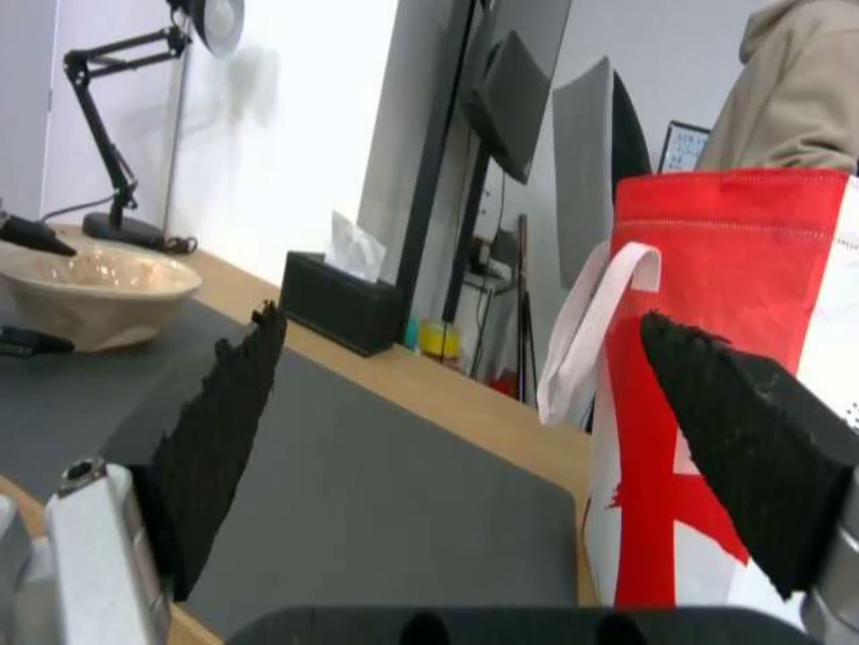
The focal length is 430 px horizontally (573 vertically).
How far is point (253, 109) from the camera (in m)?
1.019
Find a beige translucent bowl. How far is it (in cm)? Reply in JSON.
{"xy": [108, 296], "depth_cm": 48.3}
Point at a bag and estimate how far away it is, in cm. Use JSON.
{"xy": [744, 253], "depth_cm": 23.9}
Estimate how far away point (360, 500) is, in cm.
42.7
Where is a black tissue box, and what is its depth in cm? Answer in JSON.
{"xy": [356, 312], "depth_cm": 78.3}
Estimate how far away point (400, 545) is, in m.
0.396
